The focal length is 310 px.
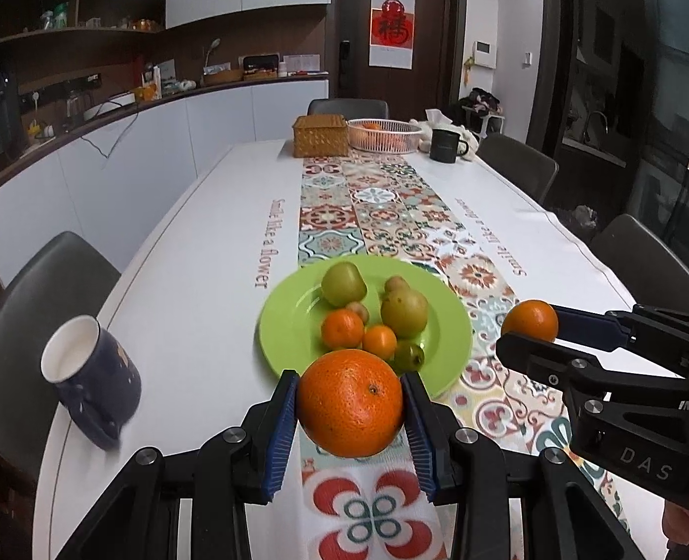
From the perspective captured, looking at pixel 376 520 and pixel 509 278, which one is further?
pixel 509 278

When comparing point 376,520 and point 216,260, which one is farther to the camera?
point 216,260

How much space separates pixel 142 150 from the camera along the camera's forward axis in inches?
42.54

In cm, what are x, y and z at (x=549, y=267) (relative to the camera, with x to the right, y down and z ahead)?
(34.4, -2.8, 43.2)

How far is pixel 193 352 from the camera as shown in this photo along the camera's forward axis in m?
0.292

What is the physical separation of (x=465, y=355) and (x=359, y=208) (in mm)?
361

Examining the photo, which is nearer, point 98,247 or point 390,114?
point 98,247

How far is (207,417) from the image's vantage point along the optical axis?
9.22 inches

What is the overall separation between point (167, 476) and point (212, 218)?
1.784ft

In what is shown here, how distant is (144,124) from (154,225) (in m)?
0.502

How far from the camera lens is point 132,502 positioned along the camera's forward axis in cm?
4.5

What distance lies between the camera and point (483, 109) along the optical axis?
170.8 centimetres

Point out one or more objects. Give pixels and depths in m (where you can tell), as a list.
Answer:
- green plate (284, 329): 0.301 m
- smaller orange (532, 319): 0.132 m
- black mug (445, 146): 0.813 m
- wicker box (320, 136): 0.795 m
- white basket (386, 135): 0.843 m
- dark blue mug (90, 373)

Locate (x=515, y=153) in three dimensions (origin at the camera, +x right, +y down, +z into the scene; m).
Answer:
(0.524, -0.401, 0.780)

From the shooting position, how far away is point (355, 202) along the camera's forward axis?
57.5 centimetres

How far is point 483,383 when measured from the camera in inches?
10.45

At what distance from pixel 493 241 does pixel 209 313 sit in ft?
1.489

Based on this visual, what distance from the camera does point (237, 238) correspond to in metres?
0.472
